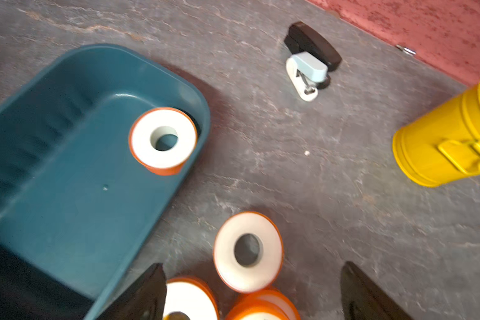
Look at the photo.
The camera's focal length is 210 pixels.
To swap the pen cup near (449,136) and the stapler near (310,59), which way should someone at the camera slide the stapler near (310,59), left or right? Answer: right
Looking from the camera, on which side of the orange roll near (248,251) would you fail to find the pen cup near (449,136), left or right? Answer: left
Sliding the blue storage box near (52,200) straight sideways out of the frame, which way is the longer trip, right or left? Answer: right
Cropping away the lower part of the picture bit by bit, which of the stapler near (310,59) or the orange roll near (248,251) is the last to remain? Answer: the stapler
